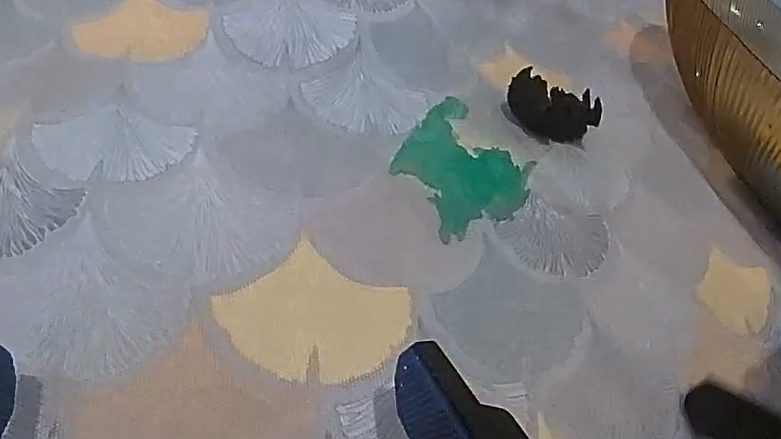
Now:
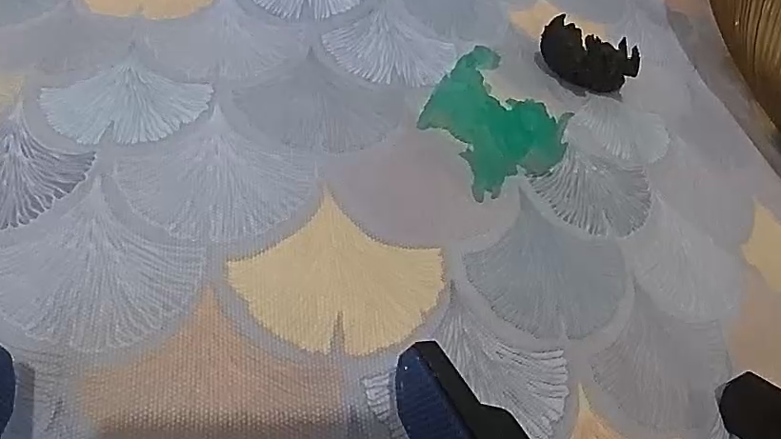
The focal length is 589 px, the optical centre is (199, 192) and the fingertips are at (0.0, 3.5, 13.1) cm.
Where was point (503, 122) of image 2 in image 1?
[470, 170]
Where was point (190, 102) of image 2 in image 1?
[176, 144]
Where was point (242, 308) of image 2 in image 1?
[225, 339]
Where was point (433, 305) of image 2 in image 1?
[401, 340]
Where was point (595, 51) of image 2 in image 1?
[559, 102]
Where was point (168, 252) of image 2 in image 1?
[155, 286]
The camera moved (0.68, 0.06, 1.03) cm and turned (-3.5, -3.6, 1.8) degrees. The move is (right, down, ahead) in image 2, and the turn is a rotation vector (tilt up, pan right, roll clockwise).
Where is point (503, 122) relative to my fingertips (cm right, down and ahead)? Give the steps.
Match in image 1: (470, 170)
Lens distortion: too large to triangulate
Depth by eye ≈ 16.8 cm
Right of the camera ≈ 9.7 cm
Down from the camera ≈ -2.2 cm
From the fingertips = (right, down, depth) - fingertips = (9.7, -2.2, 16.8) - (0.0, 3.5, 13.1) = (9.7, -5.7, 3.7) cm
If I closed now, would that point be between the fingertips? no
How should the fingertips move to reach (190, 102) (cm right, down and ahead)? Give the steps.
Match in image 1: (176, 144)
Lens distortion: small
Without the rotation = (176, 144) rotated by (3.5, 3.6, -1.8) degrees = (211, 108)
Disparity in x = 211 - 190 = 21 px
Pixels from centre = 211 - 199 = 12 px
Depth = (focal length · move right - pixels from centre · move ahead) / disparity = (589 · 0.68 - 12 · 1.03) / 21 = (400.52 - 12.36) / 21 = 388.16 / 21 = 18.5 cm
Right of the camera = (x - centre x) · depth / focal length = (190 - 199) · 18.5 / 589 = -0.3 cm
Down from the camera = (y - centre y) · depth / focal length = (102 - 192) · 18.5 / 589 = -2.8 cm
From the fingertips = (right, down, depth) - fingertips = (-0.3, -2.8, 18.5) - (0.0, 3.5, 13.1) = (-0.3, -6.3, 5.4) cm
If I closed now, would that point be between the fingertips? no
